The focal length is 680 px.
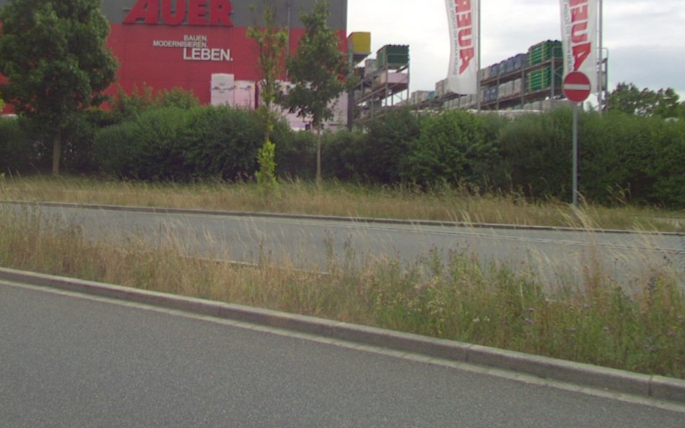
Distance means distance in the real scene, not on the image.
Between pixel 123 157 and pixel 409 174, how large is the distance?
10895 millimetres

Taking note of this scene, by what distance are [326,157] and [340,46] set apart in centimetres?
406

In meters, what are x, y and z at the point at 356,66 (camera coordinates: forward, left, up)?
(23.14, -0.46, 4.86)

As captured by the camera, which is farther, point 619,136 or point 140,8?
point 140,8

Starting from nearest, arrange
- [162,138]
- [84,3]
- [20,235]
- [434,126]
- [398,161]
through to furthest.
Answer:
[20,235] < [434,126] < [398,161] < [162,138] < [84,3]

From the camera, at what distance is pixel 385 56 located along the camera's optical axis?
3350 cm

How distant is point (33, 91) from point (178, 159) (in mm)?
6939

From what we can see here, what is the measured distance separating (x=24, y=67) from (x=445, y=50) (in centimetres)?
1660

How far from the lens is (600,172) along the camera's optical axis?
19.1m

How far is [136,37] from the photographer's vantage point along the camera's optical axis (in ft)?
132

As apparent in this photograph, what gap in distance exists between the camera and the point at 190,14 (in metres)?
40.6

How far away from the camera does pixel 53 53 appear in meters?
24.7

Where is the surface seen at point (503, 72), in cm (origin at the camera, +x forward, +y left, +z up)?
(3646, -813, 714)

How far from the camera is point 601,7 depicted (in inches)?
896

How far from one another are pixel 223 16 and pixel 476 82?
21.6 metres

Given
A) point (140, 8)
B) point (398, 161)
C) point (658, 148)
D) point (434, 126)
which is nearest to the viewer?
point (658, 148)

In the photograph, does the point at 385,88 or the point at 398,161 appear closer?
the point at 398,161

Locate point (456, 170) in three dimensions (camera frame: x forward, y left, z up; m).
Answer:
(20.25, -3.16, 1.26)

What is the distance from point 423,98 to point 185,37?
18.2m

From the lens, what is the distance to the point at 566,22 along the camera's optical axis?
23.9 meters

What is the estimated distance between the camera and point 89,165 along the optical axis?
99.5 feet

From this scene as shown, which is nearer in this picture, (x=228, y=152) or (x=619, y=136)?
(x=619, y=136)

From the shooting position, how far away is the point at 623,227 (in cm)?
1307
